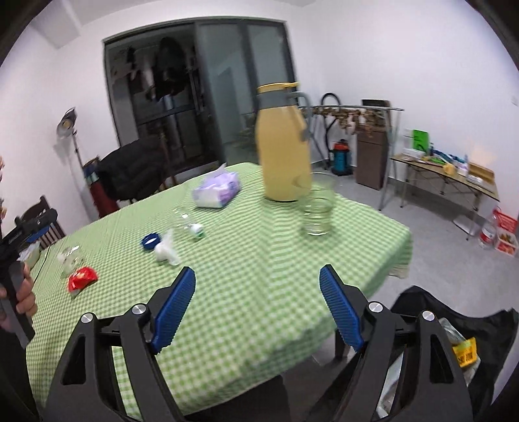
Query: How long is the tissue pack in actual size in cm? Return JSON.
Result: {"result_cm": 15.1}
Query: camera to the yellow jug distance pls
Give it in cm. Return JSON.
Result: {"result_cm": 45.7}
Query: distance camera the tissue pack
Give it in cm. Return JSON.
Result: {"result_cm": 53.2}
